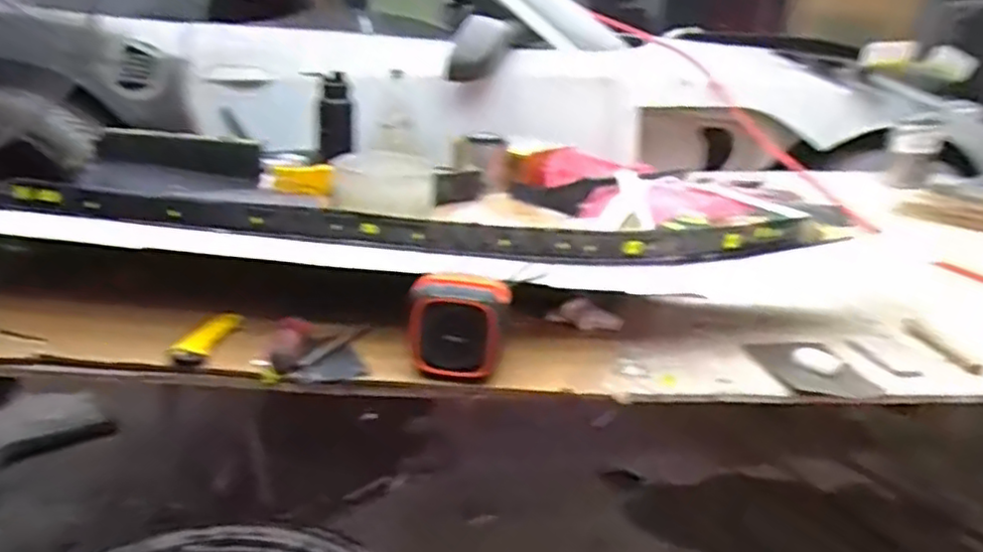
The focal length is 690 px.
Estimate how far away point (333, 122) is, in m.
1.607
